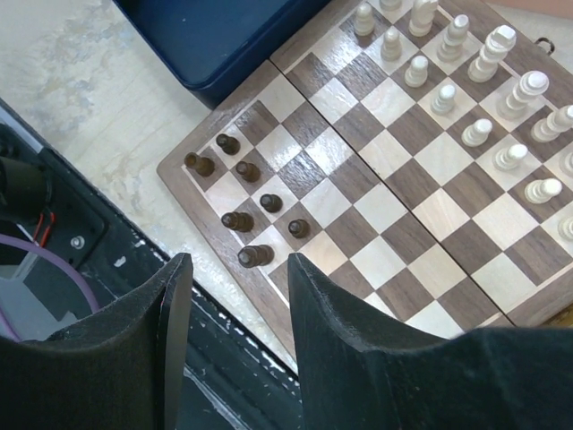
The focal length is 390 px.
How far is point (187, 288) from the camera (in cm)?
13.0
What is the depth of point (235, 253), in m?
0.34
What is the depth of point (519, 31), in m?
0.28
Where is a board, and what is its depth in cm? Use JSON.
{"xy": [448, 253], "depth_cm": 28.3}
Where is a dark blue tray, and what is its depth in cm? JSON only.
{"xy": [213, 38], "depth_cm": 38.2}
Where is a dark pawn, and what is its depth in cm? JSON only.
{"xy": [198, 163], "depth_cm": 32.1}
